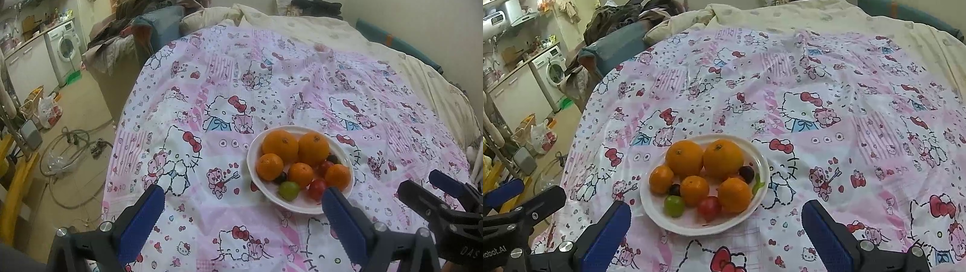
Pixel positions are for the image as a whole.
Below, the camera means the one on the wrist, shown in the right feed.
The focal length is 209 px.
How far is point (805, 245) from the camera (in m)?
0.201
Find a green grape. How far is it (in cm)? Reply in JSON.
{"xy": [675, 205], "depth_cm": 27.9}
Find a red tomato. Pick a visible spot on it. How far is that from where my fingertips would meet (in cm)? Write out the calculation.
Where the fingertips would meet: at (718, 201), depth ≈ 12.9 cm
Red tomato: at (709, 207), depth ≈ 26.5 cm
Forward = object depth − fingertip depth = 26.5 − 12.9 = 13.6 cm
Right of the fingertips ≈ -1.1 cm
Down from the fingertips ≈ 4.8 cm
Distance = √(forward² + right² + down²) = √(13.6² + (-1.1)² + 4.8²) = 14.5 cm
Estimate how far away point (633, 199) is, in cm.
31.5
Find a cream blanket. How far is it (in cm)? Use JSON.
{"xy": [791, 12], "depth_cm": 101.4}
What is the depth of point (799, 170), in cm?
29.5
